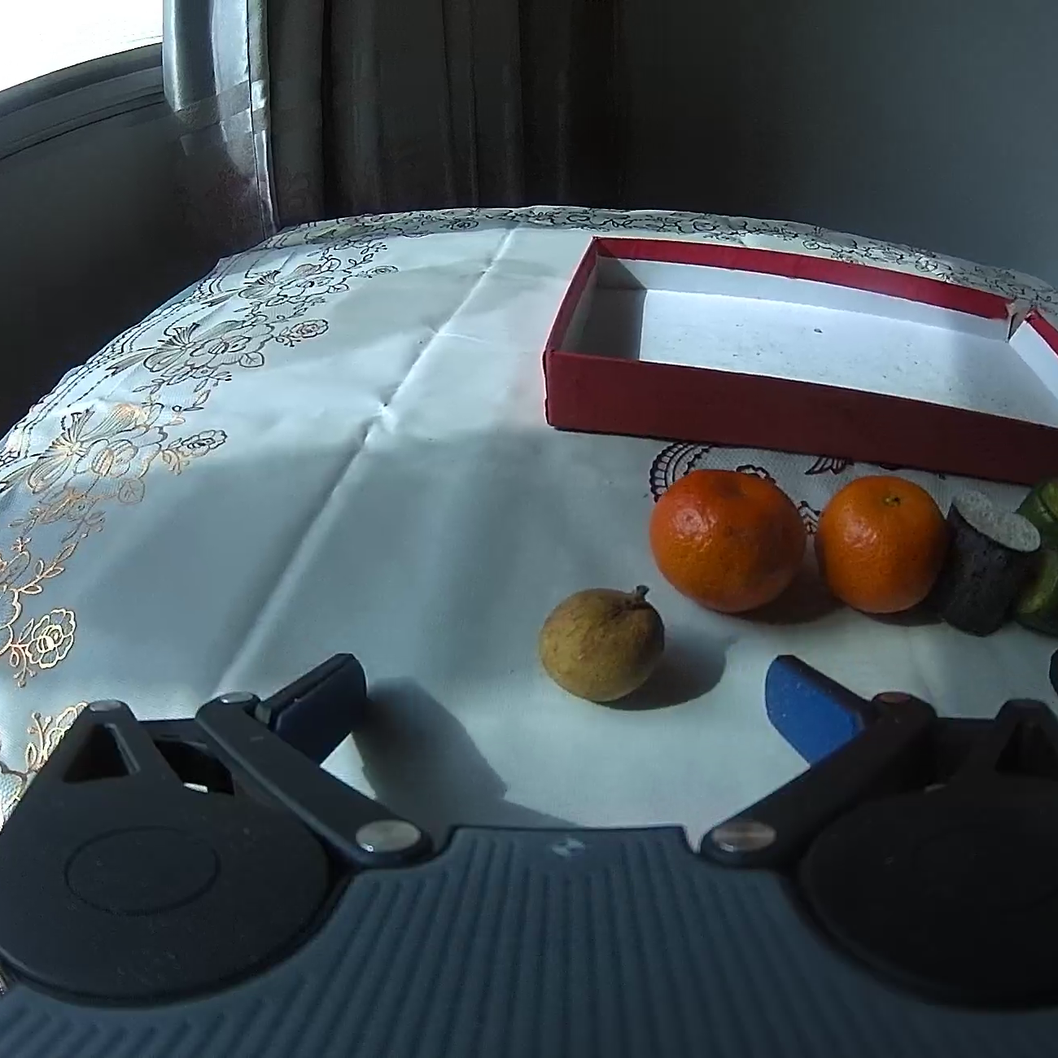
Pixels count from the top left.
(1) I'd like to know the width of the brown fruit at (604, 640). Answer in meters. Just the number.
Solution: 0.030
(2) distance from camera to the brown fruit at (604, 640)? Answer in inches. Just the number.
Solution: 5.5
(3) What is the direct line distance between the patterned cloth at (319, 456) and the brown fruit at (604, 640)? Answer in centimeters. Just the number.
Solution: 15.5
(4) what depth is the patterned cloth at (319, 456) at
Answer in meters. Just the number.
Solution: 0.234
